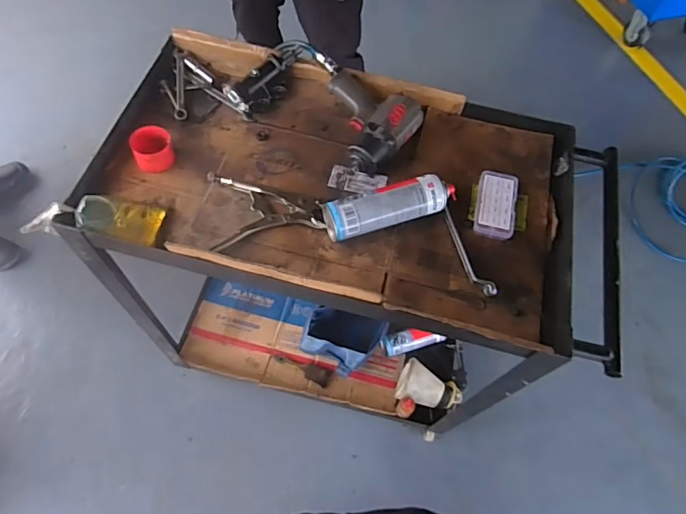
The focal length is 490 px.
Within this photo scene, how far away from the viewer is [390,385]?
4.755ft

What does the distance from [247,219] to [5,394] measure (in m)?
1.175

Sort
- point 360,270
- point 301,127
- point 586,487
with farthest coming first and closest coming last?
1. point 586,487
2. point 301,127
3. point 360,270

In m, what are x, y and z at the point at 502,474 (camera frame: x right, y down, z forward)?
(0.501, 0.684, 1.535)

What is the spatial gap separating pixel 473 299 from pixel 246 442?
0.957m

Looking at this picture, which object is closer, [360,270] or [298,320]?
[360,270]

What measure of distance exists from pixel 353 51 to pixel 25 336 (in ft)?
4.526

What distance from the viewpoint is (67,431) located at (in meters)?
1.424

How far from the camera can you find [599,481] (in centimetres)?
154.0

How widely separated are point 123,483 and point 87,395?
28.4 cm

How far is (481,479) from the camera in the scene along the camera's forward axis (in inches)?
59.78

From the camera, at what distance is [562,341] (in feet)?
2.460

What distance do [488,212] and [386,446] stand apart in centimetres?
91.2

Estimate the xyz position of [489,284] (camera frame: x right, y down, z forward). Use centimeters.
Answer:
(23.1, 4.4, 76.8)

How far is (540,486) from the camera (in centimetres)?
154.2

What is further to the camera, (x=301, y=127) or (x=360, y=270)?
(x=301, y=127)

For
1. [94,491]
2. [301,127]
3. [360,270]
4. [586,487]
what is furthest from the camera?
[586,487]

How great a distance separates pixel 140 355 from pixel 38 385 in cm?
32.0

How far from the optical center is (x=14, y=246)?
163.9 centimetres

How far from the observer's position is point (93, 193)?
789 millimetres

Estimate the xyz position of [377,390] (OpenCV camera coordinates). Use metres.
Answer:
(0.101, 0.392, 1.434)

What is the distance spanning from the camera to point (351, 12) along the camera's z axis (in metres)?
1.441
